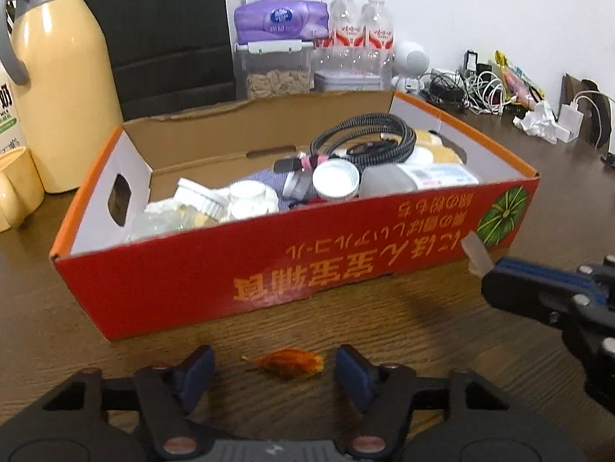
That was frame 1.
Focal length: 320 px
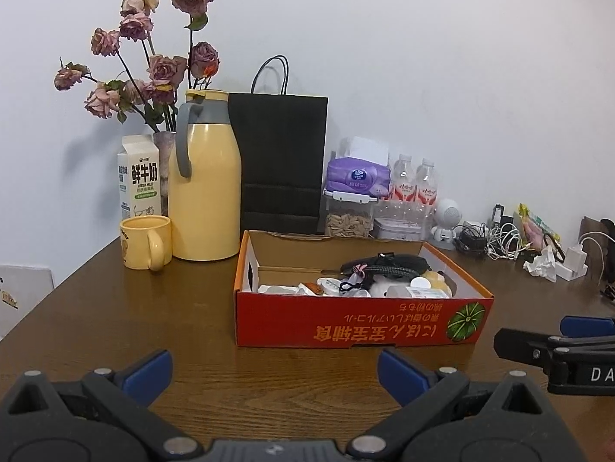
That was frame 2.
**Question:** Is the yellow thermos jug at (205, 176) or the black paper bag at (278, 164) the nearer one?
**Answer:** yellow thermos jug

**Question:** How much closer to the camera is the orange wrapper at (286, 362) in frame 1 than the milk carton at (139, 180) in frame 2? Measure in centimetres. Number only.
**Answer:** 44.3

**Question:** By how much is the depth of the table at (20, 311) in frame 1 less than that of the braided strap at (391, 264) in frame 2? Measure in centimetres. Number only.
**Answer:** 23.0

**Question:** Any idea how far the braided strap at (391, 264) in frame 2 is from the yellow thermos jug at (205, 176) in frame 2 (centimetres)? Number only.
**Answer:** 33.5

